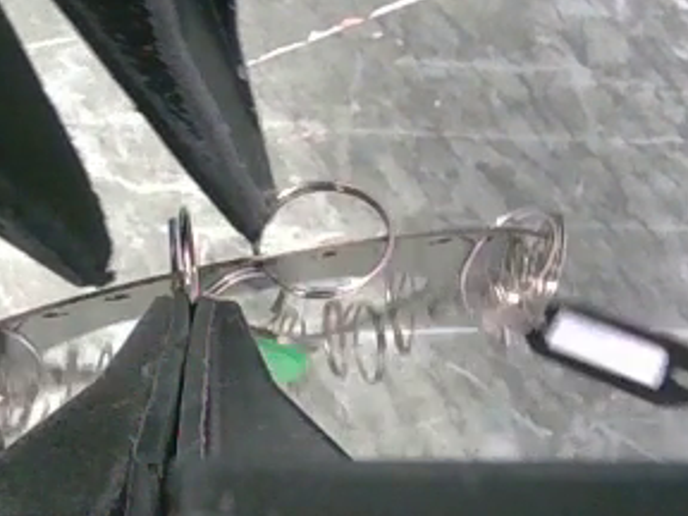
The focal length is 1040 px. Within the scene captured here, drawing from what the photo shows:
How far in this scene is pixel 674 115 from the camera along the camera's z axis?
16.53 inches

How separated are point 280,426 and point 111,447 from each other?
0.052 feet

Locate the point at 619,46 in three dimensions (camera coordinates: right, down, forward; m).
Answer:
(0.109, -0.085, 0.422)

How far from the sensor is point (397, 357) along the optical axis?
0.402 metres

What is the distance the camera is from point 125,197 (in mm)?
403

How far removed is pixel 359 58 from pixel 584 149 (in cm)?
9.5

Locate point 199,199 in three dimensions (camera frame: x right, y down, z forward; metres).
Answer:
(-0.058, -0.023, 0.405)

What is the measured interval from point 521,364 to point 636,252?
0.063 meters

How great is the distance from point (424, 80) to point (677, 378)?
149mm

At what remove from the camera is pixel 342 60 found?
41.4cm

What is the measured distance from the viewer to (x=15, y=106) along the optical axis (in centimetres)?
14.5

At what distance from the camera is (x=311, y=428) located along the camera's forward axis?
9.5 centimetres

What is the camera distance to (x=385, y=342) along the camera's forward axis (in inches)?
15.84

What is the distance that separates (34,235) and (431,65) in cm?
29.4

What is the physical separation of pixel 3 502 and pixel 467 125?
0.353m

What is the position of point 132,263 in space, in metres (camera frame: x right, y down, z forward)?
(-0.083, 0.002, 0.401)

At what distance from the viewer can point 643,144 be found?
418 millimetres

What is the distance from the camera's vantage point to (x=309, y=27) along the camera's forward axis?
415 millimetres
